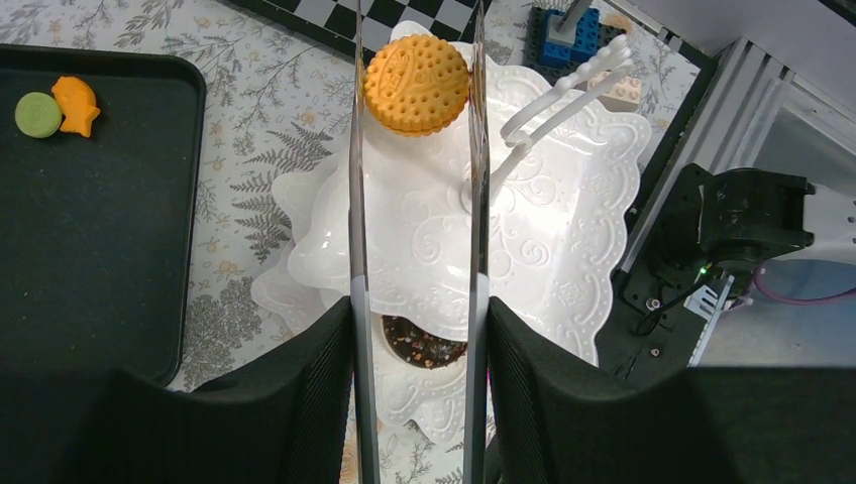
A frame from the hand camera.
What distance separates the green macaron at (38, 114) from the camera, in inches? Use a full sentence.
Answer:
Relative to the camera, the green macaron at (38, 114) sits at a depth of 16.8 inches.
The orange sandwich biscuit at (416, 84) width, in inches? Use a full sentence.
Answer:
The real-world width of the orange sandwich biscuit at (416, 84) is close to 1.8 inches.
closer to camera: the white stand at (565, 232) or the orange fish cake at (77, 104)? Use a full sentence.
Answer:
Checking the white stand at (565, 232) against the orange fish cake at (77, 104), the one with less depth is the white stand.
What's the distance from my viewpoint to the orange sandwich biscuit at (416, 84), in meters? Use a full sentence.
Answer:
The orange sandwich biscuit at (416, 84) has a depth from the camera of 0.179 meters.
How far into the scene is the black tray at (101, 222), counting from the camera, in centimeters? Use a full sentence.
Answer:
The distance between the lens and the black tray at (101, 222) is 43.0 centimeters.
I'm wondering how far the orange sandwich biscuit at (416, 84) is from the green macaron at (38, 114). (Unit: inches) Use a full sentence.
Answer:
The 3D distance between the green macaron at (38, 114) and the orange sandwich biscuit at (416, 84) comes to 18.1 inches.
